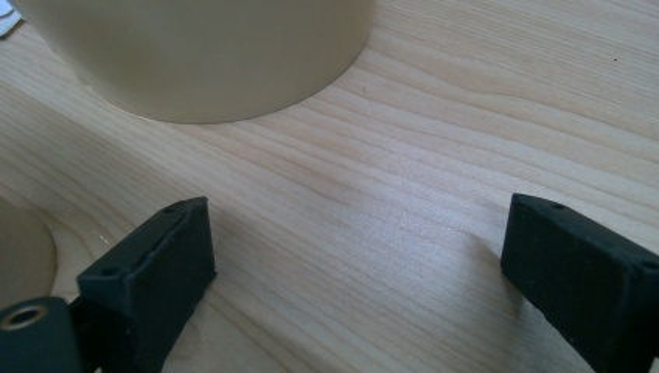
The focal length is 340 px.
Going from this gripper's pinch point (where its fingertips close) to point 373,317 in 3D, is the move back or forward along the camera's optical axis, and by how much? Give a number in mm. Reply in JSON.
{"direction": "back", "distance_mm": 20}

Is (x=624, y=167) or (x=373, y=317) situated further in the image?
(x=624, y=167)

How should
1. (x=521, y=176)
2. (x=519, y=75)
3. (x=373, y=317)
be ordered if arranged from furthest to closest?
(x=519, y=75)
(x=521, y=176)
(x=373, y=317)

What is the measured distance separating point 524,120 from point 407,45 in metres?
0.055

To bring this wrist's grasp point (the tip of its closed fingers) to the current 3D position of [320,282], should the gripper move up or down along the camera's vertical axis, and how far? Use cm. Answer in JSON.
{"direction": "down", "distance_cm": 2.1}

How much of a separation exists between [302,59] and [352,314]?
80 millimetres

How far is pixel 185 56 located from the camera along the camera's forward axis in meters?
0.094

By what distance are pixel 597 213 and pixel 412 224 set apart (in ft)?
0.195

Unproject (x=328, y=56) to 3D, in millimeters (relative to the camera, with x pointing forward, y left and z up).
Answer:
(119, 0, 46)

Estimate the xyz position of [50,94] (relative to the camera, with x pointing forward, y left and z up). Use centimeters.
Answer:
(13.0, 10.8, 3.6)

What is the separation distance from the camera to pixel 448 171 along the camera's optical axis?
114mm

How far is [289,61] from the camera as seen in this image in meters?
0.109

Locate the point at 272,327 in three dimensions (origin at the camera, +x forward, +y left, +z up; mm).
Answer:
(91, 15, -38)

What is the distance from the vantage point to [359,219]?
106mm

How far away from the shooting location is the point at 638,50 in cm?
14.1

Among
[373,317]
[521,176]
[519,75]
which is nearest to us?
[373,317]

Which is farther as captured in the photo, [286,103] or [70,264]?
[286,103]

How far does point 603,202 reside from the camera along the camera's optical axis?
0.108 metres

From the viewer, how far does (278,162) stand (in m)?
0.116

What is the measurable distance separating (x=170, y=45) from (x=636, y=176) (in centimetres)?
15.2

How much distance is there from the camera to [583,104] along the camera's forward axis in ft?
0.417

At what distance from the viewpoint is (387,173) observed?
11.4cm

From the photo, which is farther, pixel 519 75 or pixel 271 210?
pixel 519 75

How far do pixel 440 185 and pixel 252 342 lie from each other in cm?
7.4

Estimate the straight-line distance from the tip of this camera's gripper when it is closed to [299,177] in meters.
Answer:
0.021

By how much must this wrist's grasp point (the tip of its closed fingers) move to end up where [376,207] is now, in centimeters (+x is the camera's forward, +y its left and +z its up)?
(-0.5, -0.6, 0.0)

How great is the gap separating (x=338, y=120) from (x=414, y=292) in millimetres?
65
